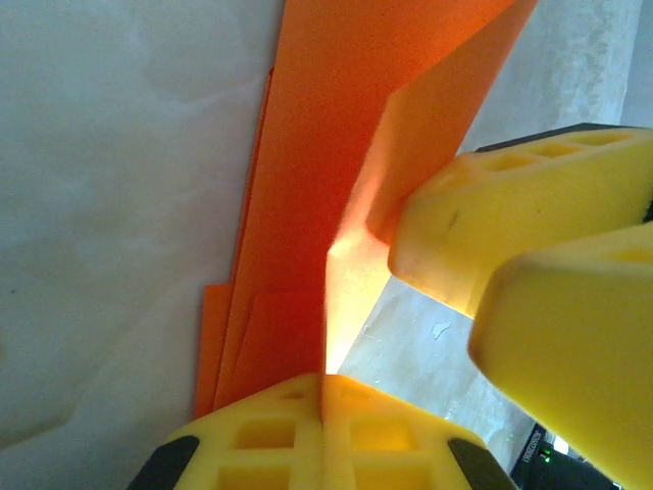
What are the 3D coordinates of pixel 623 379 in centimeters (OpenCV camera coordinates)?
(3.1, 1.3, 4.1)

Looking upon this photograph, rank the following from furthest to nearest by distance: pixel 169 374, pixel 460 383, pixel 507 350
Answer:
pixel 460 383
pixel 169 374
pixel 507 350

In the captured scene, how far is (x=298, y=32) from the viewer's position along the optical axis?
0.079m

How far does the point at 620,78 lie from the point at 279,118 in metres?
0.466

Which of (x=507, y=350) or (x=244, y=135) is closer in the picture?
(x=507, y=350)

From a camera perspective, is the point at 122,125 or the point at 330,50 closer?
the point at 122,125

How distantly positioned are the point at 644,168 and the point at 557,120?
0.630ft

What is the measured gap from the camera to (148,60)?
0.201ft

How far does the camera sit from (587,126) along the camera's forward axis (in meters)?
0.102

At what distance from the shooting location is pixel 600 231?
0.275ft

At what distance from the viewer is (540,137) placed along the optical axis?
10.0 centimetres

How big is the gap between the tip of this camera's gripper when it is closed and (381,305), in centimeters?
4.1

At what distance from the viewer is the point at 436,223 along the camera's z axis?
0.244ft

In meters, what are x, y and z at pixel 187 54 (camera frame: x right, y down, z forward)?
(-0.022, -0.032, 0.065)

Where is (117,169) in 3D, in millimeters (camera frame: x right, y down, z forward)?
(-31, -12, 61)

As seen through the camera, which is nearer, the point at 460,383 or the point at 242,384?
the point at 242,384

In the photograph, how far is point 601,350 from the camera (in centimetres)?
4.1

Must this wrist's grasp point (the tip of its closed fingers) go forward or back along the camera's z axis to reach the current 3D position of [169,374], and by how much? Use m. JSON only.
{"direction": "back", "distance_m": 0.020}

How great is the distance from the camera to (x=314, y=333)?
9.2 cm

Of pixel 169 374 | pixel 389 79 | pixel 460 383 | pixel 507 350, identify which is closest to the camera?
pixel 507 350

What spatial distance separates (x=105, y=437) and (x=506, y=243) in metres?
0.081

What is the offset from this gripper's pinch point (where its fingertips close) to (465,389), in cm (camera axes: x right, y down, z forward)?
(7.5, 3.9, 11.4)

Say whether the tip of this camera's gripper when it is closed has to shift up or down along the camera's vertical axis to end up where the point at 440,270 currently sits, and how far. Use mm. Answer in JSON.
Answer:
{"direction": "up", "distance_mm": 30}

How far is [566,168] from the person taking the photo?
7.7 centimetres

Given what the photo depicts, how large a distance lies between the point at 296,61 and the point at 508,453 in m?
0.355

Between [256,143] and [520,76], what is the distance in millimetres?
159

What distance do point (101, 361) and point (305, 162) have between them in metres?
0.053
